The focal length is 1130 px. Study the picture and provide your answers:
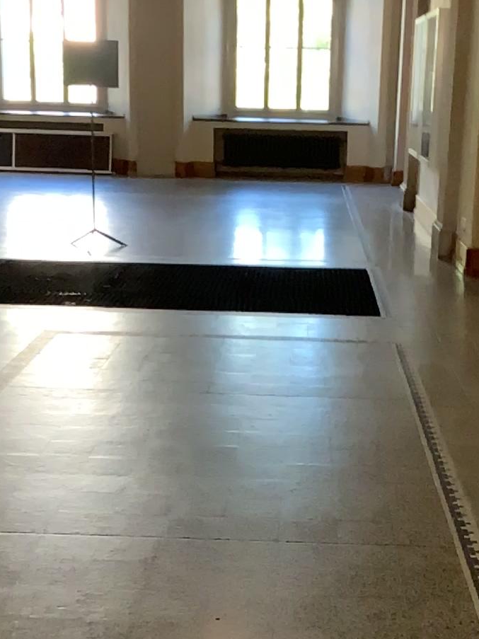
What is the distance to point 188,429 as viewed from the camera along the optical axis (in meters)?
4.80

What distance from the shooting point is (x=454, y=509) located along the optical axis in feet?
13.3

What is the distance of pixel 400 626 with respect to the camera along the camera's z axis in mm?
3198

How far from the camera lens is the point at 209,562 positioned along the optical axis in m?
3.63

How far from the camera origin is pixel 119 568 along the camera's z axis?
3.57 metres

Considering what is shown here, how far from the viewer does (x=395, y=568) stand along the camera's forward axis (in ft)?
11.8
